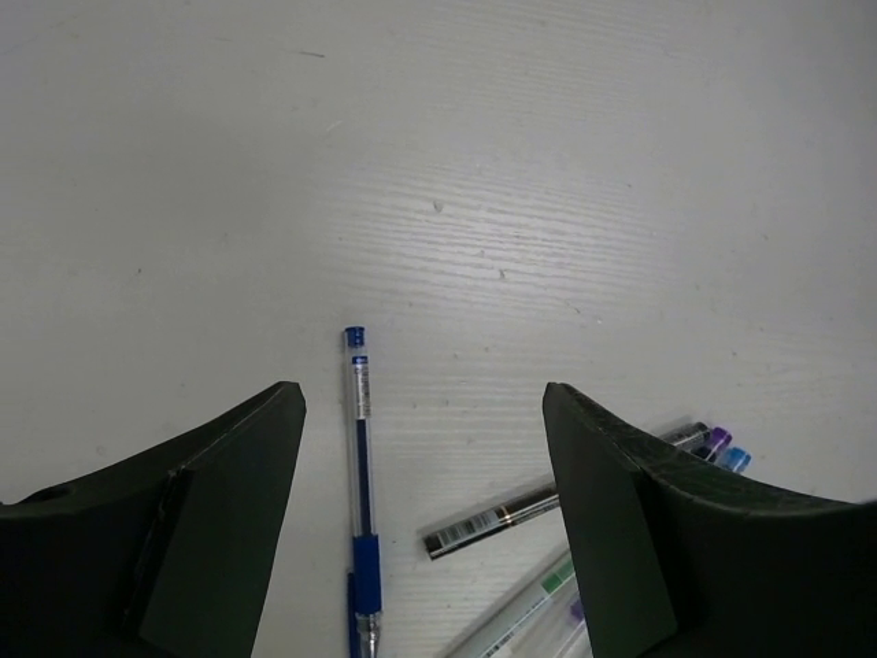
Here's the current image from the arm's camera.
Query: Ignoring left-right and up-down, how far ahead of the fingers along the gripper's axis is the blue cap near (354,332)?
A) 3.7 cm
B) 5.6 cm
Result: B
Query: What about the barcode near (452,535), within 4 cm of the jaw tips?
A) No
B) Yes
Result: A
Query: Do we move right or left to line up with the blue cap near (354,332)?
A) right
B) left
Result: B
